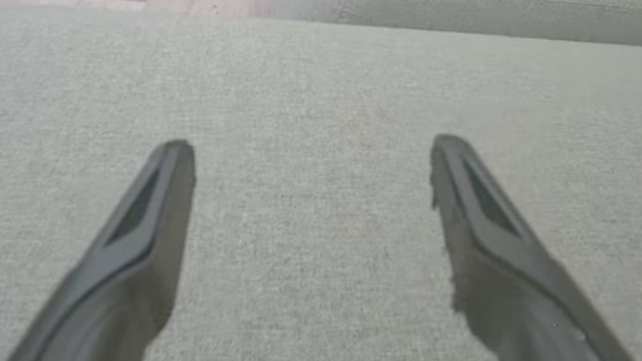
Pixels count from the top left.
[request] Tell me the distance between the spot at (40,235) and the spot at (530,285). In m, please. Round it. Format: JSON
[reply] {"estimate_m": 0.21}
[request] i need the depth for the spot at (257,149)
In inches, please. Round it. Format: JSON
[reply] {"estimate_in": 12}
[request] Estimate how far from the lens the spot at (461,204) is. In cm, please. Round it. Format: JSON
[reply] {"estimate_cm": 9}
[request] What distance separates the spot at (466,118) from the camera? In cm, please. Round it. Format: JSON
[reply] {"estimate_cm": 34}
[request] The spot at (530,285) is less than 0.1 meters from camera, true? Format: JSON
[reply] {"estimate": true}
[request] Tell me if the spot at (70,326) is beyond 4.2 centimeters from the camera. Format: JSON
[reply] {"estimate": true}
